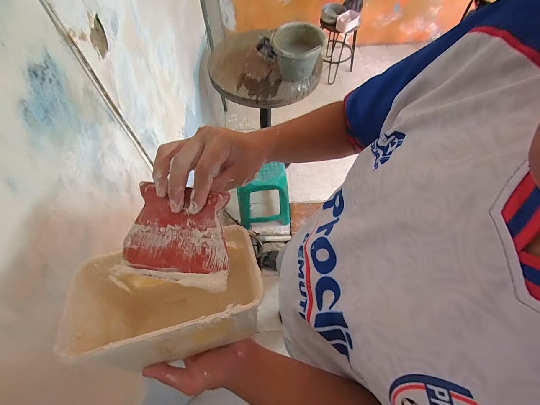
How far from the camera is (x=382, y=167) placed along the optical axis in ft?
0.827

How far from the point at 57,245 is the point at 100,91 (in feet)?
0.962

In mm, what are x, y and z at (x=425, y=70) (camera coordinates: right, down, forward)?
(150, -128, 234)

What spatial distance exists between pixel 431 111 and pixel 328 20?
2.170 m

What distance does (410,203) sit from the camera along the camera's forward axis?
0.206 metres

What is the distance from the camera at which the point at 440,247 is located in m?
0.179

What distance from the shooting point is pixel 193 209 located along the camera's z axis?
0.845 ft

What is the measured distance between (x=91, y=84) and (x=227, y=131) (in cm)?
34.4

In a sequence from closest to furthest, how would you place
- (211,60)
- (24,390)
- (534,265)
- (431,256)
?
(534,265) → (431,256) → (24,390) → (211,60)

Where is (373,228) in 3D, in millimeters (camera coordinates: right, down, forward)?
(104, 26, 245)

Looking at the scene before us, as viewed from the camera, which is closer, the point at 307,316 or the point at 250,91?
the point at 307,316

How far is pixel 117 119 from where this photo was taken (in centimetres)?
50.7

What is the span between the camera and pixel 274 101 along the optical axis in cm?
109.6

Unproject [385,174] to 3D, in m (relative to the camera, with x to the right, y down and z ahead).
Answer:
(0.117, -0.028, 0.244)

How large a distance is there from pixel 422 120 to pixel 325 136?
18.4cm

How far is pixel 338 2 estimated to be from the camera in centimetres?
215.4

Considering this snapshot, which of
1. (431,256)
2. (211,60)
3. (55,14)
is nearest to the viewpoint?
(431,256)

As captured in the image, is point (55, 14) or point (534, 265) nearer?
point (534, 265)

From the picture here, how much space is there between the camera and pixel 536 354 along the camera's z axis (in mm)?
131

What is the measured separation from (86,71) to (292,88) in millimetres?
848

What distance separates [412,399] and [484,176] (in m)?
0.171

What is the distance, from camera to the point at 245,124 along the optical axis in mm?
2083
